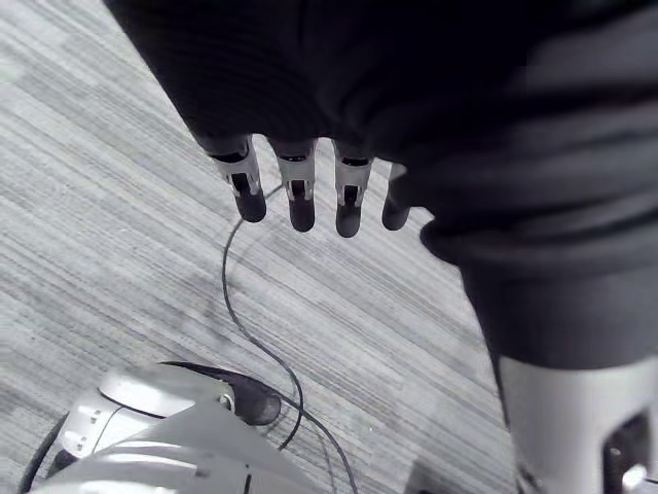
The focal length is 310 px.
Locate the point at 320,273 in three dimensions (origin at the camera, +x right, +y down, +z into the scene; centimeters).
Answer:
(-3.6, 3.3, 63.2)

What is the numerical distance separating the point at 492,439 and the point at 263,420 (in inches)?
19.89

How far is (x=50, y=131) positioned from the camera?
0.519 m

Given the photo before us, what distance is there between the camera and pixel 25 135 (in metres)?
0.505

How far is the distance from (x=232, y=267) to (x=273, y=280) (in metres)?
0.080

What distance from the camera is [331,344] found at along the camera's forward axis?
614mm

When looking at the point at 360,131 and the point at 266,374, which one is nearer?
the point at 360,131

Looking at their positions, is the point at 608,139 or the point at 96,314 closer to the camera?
the point at 608,139

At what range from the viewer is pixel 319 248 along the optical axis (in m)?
0.641

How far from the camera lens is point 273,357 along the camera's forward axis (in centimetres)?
57.6

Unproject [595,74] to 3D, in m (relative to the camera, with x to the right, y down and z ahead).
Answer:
(0.036, -0.025, 0.043)

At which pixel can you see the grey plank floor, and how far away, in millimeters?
(104,207), 527 millimeters

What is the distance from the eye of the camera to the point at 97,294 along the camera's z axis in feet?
1.656

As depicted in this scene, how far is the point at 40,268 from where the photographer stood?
0.486 metres

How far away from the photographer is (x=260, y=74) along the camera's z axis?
68 mm

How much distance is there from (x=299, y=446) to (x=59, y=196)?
0.591 m

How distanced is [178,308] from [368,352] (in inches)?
14.49

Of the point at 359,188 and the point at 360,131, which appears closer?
the point at 360,131
